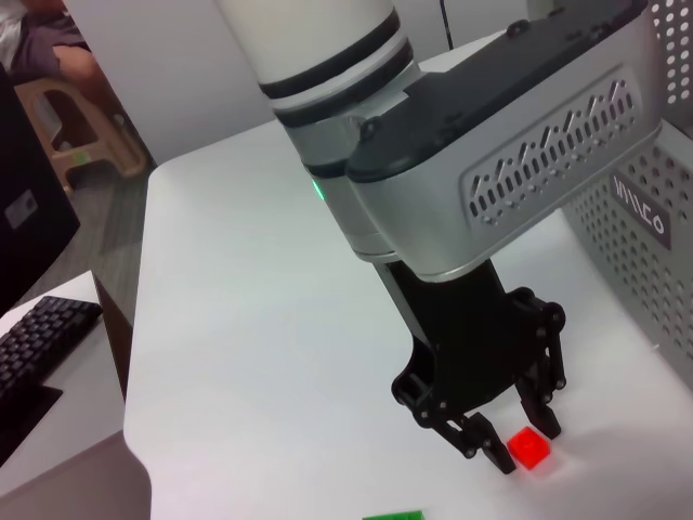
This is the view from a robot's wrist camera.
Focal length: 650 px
Prompt: Ranking the keyboard at pixel [43, 337] and the small red block at pixel [530, 446] by distance from the camera, which comes out farther? Tell me briefly.
Response: The keyboard, I'd say.

Prompt: distance from camera to the surface at [187, 354]? [inches] Tell me briefly.
Response: Its depth is about 19.8 in.

Prompt: Tell which is farther away: the surface at [510, 322] or the surface at [226, 346]. Tell me briefly.
Response: The surface at [226, 346], it's more distant.

Prompt: From where this photo was taken, how far away is the surface at [115, 179]? [inches] Tell me briefly.
Response: Looks like 101.7 in.

